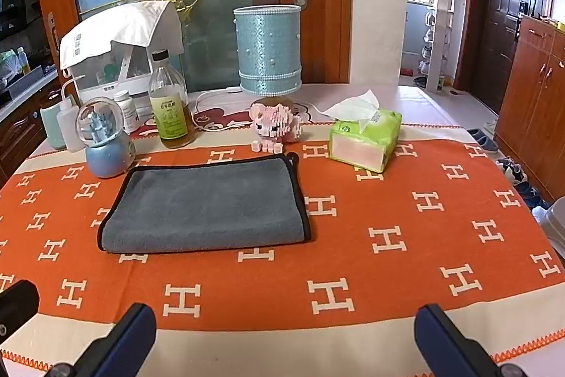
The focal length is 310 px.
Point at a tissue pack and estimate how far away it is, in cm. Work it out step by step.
Position in the image: (366, 145)
Opposite edges: (332, 125), (395, 144)
Size in the image = sqrt((395 - 332)**2 + (144 - 125)**2) = 66 px
Physical size ~ 11.0 cm
Distance = focal length * physical size / size in the image = 310 * 11.0 / 66 = 51.7 cm
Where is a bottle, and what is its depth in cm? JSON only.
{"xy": [167, 86], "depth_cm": 50.1}
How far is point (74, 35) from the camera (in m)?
0.545
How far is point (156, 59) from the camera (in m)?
0.471
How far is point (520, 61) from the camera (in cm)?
143.8
